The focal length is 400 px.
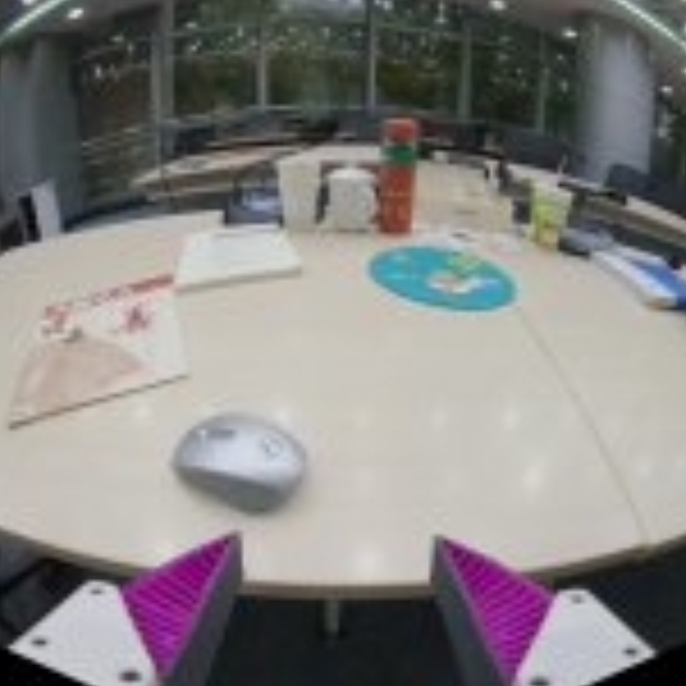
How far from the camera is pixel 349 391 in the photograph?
352 mm

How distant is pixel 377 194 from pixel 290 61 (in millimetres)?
4968

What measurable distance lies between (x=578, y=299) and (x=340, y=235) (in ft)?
1.406

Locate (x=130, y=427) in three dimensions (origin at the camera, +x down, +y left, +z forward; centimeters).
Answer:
(6.8, 18.3, 30.4)

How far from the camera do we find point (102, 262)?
2.155 ft

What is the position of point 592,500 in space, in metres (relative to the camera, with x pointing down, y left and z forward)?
(0.115, -0.193, 0.246)

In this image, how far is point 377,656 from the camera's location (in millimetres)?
736

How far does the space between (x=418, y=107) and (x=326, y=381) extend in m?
5.589

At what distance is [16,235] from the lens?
2922mm

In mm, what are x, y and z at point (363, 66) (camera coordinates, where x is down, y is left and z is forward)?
(-3718, -277, 4350)

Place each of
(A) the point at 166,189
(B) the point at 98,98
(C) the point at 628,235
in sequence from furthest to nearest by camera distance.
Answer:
(B) the point at 98,98, (C) the point at 628,235, (A) the point at 166,189

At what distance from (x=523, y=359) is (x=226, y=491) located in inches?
12.89

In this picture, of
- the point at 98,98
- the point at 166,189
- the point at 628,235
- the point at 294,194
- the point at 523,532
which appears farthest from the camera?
the point at 98,98

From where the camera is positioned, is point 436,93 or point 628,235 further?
point 436,93

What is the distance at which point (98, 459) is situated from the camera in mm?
271

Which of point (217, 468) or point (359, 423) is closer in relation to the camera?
point (217, 468)

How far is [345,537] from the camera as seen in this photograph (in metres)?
0.229

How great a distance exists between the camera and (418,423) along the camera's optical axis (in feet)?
1.048

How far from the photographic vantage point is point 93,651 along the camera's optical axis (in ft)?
0.181

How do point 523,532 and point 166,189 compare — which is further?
point 166,189

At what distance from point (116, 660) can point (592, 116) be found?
497.1 centimetres

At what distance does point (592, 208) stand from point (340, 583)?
2.262 meters

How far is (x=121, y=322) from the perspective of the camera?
1.490ft
